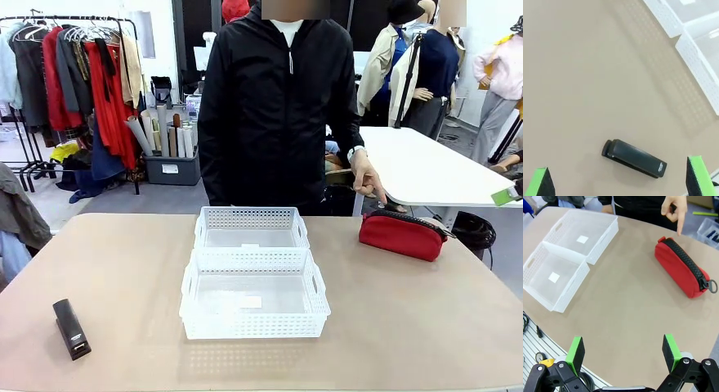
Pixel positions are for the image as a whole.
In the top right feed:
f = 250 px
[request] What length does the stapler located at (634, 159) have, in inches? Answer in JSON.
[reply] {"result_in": 4.8}
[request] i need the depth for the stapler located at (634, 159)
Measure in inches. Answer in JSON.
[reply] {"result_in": 16.3}
